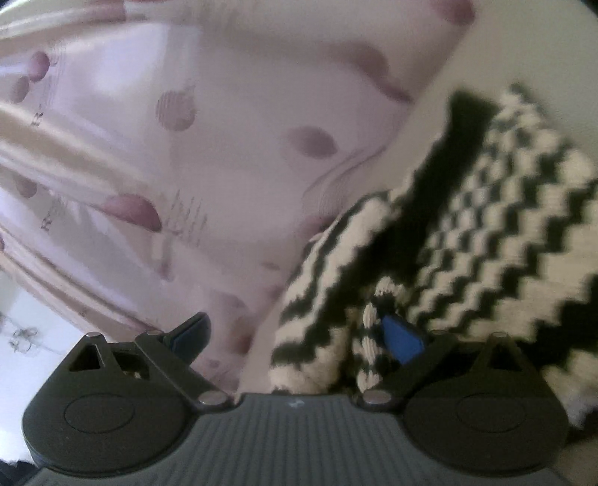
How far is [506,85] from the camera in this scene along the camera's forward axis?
0.507 ft

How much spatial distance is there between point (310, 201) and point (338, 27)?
29.2 centimetres

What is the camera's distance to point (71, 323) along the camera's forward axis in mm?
1130

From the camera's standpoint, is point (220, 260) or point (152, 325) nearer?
point (220, 260)

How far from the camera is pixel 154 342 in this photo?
0.265 feet

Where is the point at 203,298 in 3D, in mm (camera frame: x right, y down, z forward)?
(-252, 139, 727)

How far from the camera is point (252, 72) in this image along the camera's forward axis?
32.7 cm

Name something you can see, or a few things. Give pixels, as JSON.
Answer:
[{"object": "blurred garment", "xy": [505, 243]}]

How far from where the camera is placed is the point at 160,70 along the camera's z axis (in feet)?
1.063

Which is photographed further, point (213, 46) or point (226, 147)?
point (226, 147)

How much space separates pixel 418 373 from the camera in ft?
0.213

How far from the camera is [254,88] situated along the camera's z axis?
34.4 centimetres

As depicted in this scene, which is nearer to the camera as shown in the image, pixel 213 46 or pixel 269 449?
pixel 269 449

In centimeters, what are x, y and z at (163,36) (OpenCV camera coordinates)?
(-18.9, -30.3, 28.0)

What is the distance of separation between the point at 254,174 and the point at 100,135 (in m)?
0.312

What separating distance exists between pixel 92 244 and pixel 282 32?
2.235ft

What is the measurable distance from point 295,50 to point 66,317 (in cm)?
162.3

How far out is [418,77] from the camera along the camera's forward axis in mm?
285
